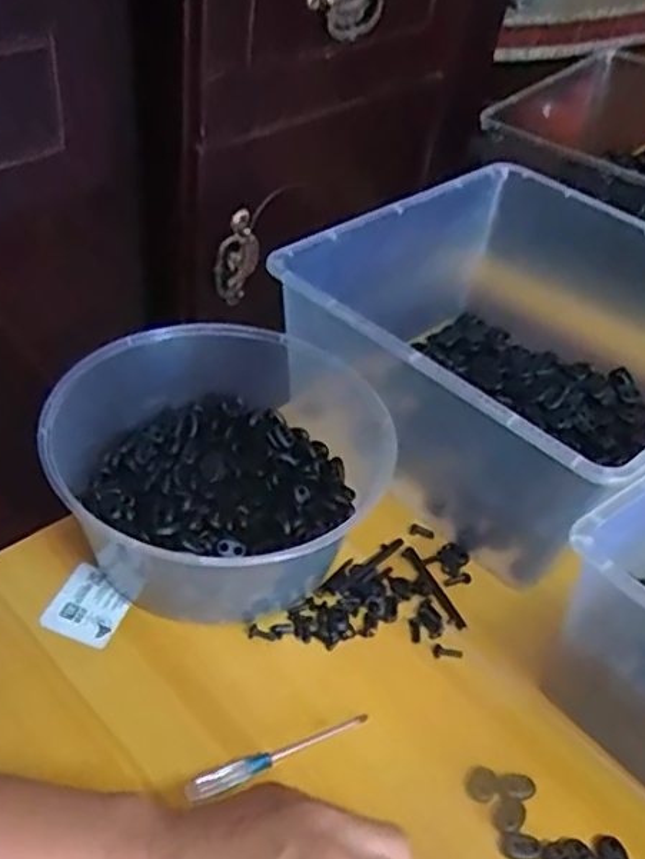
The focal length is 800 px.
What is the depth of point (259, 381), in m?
0.533
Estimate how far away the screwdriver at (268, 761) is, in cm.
47.4
